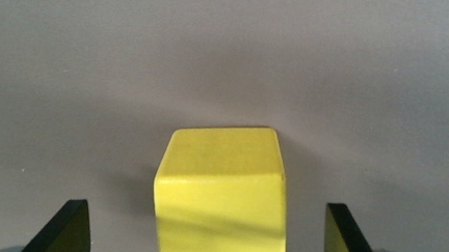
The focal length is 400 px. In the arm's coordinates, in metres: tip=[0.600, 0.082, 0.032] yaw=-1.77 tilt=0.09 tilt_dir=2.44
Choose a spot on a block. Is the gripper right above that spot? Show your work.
Block: pixel (219, 182)
Going straight down, the gripper lands at: (211, 213)
Error right in the image ≈ 0.004 m
Error up in the image ≈ 0.018 m
Image right, in the arm's axes = (cos(yaw), sin(yaw)) = (cos(-1.77), sin(-1.77)) = (-0.198, -0.980)
Image up, in the arm's axes = (-sin(yaw), cos(yaw)) = (0.980, -0.198)
Move = error right * image right + error up * image up = 0.004 * (-0.198, -0.980) + 0.018 * (0.980, -0.198) = (0.017, -0.007) m
Target = tip + move = (0.600, 0.082) + (0.017, -0.007) = (0.617, 0.075) m
Distance to move = sqrt(0.017^2 + (-0.007)^2) = 0.018 m
Lined up (within 0.02 m)? 0.018 < 0.02, so yes
